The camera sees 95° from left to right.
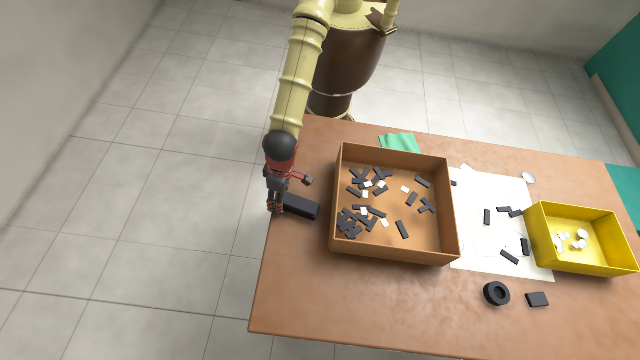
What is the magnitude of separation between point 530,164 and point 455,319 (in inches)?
28.22

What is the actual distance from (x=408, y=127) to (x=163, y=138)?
5.633 ft

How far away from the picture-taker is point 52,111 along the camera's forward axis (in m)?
1.698

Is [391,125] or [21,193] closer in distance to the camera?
[21,193]

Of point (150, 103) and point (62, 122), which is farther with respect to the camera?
point (150, 103)

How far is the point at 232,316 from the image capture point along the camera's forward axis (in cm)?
143.5

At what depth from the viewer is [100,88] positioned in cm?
204.2

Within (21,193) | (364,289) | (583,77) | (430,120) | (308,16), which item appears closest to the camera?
(308,16)

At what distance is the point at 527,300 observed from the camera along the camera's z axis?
87.4 cm

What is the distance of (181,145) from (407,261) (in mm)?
1608

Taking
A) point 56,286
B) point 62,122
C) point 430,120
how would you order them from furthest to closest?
point 430,120
point 62,122
point 56,286

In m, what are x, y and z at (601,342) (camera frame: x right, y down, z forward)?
(0.810, 0.468, 0.842)

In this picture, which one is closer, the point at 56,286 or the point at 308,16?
the point at 308,16

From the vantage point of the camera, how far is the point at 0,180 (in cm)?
146.7

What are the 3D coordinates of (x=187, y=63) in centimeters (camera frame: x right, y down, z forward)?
(-103.1, -90.6, 227.6)

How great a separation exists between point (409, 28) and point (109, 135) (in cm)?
267.8

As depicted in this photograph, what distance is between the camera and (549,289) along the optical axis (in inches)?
35.61

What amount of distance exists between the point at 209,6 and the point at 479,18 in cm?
247.2

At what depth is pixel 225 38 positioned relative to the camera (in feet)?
8.130

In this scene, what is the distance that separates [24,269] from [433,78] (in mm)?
2971

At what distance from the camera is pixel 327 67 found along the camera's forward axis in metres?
1.201

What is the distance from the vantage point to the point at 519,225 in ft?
3.283

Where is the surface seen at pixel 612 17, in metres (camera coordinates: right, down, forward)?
(2.550, -1.417, 2.552)
